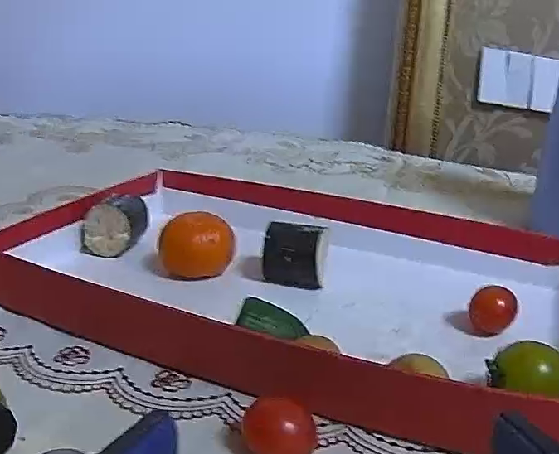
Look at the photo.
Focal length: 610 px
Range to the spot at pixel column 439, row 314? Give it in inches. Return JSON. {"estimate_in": 13.1}
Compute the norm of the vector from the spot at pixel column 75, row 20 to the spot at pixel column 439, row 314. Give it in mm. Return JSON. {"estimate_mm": 990}
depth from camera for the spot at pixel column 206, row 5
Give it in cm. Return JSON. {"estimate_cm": 105.2}
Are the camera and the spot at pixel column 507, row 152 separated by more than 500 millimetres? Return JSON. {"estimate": true}
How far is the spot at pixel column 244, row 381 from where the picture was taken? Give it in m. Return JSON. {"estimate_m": 0.252}
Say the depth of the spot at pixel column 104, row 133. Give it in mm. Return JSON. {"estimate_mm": 774}
